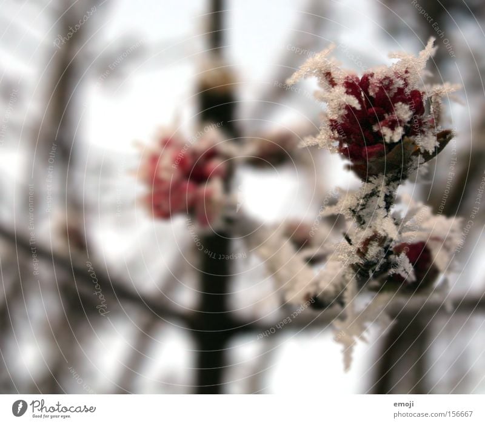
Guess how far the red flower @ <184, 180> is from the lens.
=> 13.1 centimeters
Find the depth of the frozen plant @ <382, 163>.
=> 12.7 centimeters
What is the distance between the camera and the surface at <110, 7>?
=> 13.4 centimeters
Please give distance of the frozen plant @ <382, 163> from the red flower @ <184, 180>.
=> 3.8 centimeters
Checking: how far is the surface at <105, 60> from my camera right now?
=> 13.4 centimeters
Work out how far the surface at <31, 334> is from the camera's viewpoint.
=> 13.4 centimeters
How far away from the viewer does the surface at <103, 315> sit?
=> 13.4 centimeters
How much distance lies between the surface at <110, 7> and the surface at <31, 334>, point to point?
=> 6.7 centimeters
